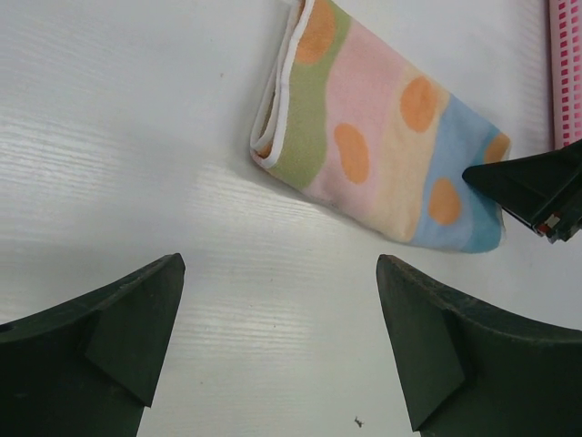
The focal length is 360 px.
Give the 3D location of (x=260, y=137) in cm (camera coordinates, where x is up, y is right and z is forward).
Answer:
(5.8, -2.2, 24.2)

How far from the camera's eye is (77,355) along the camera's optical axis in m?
0.077

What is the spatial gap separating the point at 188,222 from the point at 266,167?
0.204ft

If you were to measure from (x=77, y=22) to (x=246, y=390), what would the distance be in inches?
9.98

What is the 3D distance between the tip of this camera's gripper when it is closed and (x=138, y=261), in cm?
11.2

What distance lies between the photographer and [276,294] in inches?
10.34

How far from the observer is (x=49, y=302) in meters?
0.195

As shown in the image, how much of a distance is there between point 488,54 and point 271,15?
0.839 feet

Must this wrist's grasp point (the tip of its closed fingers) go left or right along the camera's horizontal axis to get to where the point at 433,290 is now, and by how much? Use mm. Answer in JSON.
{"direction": "right", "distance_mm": 45}

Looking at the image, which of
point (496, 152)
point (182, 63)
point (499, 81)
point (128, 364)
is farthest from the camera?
point (499, 81)

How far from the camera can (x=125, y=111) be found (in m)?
0.210

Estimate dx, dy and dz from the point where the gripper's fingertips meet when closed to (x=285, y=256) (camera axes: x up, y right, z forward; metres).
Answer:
(-0.008, 0.000, 0.116)

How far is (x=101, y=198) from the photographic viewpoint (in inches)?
8.10

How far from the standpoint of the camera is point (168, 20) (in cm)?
21.9

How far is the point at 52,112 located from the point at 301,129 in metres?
0.146

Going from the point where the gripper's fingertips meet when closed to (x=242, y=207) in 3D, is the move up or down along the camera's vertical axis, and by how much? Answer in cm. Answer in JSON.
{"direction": "up", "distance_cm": 2.8}

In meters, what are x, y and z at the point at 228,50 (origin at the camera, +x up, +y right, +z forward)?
(0.117, -0.044, 0.239)

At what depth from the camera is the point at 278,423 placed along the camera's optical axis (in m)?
0.266

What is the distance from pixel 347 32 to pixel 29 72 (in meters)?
0.204

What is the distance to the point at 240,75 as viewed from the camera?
243 millimetres

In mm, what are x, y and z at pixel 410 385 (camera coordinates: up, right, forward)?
(-50, 36, 110)

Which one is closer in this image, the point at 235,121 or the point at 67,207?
the point at 67,207

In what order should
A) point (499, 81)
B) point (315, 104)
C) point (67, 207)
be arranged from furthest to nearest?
point (499, 81)
point (315, 104)
point (67, 207)

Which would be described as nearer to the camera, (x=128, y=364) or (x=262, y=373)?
(x=128, y=364)

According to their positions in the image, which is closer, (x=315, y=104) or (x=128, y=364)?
(x=128, y=364)

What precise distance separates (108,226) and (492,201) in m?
0.341

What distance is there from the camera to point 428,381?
0.095m
